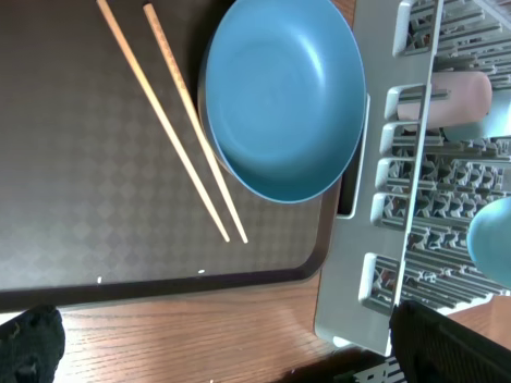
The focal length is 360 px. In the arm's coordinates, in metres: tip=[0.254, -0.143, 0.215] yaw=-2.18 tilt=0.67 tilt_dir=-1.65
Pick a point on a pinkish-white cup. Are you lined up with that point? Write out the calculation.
Pinkish-white cup: at (450, 96)
Where the gripper would land if lowered vertically: (62, 206)
Offset right in the image ~ 0.405 m
Offset up in the image ~ 0.110 m
Image right, in the arm's axes = (cos(yaw), sin(yaw)) = (cos(-2.18), sin(-2.18)) = (-0.572, -0.820)
Image up, in the arm's axes = (-sin(yaw), cos(yaw)) = (0.820, -0.572)
Move = offset right * image right + offset up * image up = 0.405 * (-0.572, -0.820) + 0.110 * (0.820, -0.572) = (-0.141, -0.395) m
Target = tip + move = (0.254, -0.143) + (-0.141, -0.395) = (0.113, -0.538) m
Distance to move = sqrt((-0.141)**2 + (-0.395)**2) = 0.419 m
Lined up (within 0.02 m)? 0.419 >= 0.02, so no
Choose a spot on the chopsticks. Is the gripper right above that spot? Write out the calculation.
Chopsticks: at (190, 111)
Where the gripper would land if lowered vertically: (62, 206)
Offset right in the image ~ 0.112 m
Offset up in the image ~ 0.081 m
Image right, in the arm's axes = (cos(yaw), sin(yaw)) = (cos(-2.18), sin(-2.18)) = (-0.572, -0.820)
Image up, in the arm's axes = (-sin(yaw), cos(yaw)) = (0.820, -0.572)
Move = offset right * image right + offset up * image up = 0.112 * (-0.572, -0.820) + 0.081 * (0.820, -0.572) = (0.002, -0.138) m
Target = tip + move = (0.254, -0.143) + (0.002, -0.138) = (0.256, -0.281) m
Distance to move = sqrt(0.002**2 + (-0.138)**2) = 0.138 m
Lined up (within 0.02 m)? 0.138 >= 0.02, so no
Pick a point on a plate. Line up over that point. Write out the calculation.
Plate: at (281, 98)
Where the gripper would land if lowered vertically: (62, 206)
Offset right in the image ~ 0.220 m
Offset up in the image ~ 0.101 m
Image right, in the arm's axes = (cos(yaw), sin(yaw)) = (cos(-2.18), sin(-2.18)) = (-0.572, -0.820)
Image up, in the arm's axes = (-sin(yaw), cos(yaw)) = (0.820, -0.572)
Move = offset right * image right + offset up * image up = 0.220 * (-0.572, -0.820) + 0.101 * (0.820, -0.572) = (-0.043, -0.238) m
Target = tip + move = (0.254, -0.143) + (-0.043, -0.238) = (0.211, -0.381) m
Distance to move = sqrt((-0.043)**2 + (-0.238)**2) = 0.242 m
Lined up before moving (within 0.02 m)? 0.242 >= 0.02, so no
